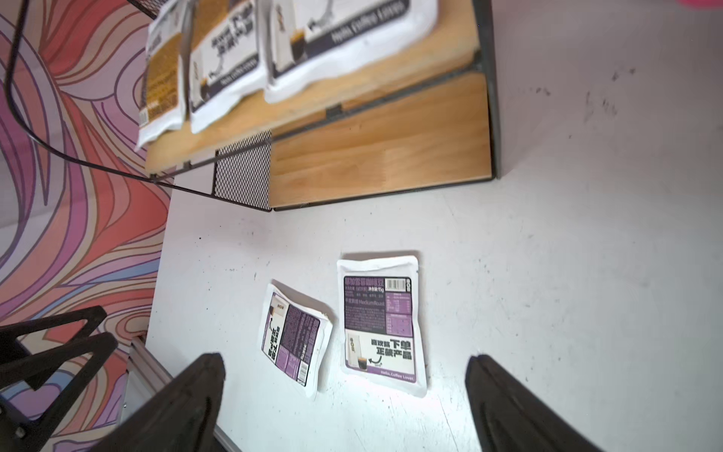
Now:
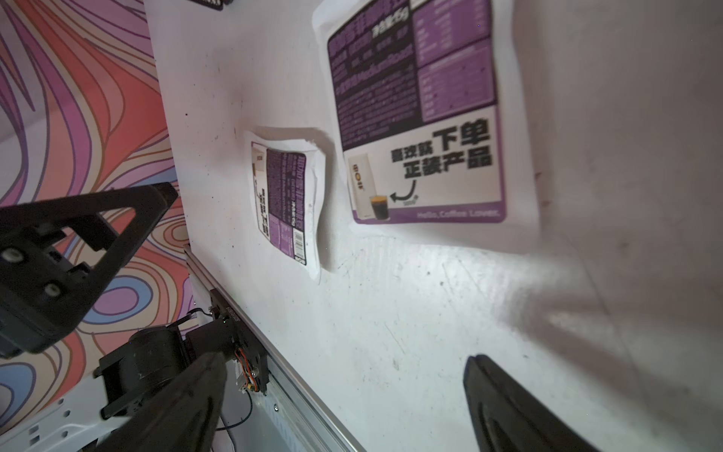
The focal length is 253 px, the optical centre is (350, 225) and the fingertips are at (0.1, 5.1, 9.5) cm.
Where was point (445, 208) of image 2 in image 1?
[393, 372]
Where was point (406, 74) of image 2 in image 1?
[381, 312]
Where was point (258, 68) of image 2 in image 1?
[290, 253]
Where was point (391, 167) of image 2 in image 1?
[371, 346]
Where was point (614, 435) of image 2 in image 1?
out of view
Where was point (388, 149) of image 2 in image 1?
[370, 337]
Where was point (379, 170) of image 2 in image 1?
[364, 345]
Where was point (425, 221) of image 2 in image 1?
[384, 375]
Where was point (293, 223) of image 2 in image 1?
[302, 357]
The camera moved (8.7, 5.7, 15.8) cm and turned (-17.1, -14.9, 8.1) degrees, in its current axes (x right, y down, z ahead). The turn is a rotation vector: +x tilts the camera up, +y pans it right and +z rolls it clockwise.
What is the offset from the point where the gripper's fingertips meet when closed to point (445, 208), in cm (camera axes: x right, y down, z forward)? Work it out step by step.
Same point in image 1: (393, 372)
Lens distortion: small, but non-square pixels can throw off triangulation
Depth ≈ 11.5 cm
Right of the camera = (x − centre x) × depth / focal length = (445 − 350) × 11.5 / 253 = 4.3 cm
Down from the camera = (y − centre y) × depth / focal length = (208 − 225) × 11.5 / 253 = -0.8 cm
Offset = (right, down, depth) − fingertips = (4.3, -0.8, 11.5) − (0.1, 5.1, 9.5) = (4.2, -5.9, 2.0) cm
Between the fingers? no
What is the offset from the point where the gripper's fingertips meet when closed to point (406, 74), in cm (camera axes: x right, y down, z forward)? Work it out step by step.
Same point in image 1: (381, 312)
Lens distortion: small, but non-square pixels can throw off triangulation
Depth ≈ 11.0 cm
Right of the camera ≈ 2.4 cm
Down from the camera ≈ -6.2 cm
Offset = (right, down, depth) − fingertips = (2.4, -6.2, 11.0) − (0.1, 5.1, 9.5) = (2.3, -11.3, 1.5) cm
Between the fingers? no
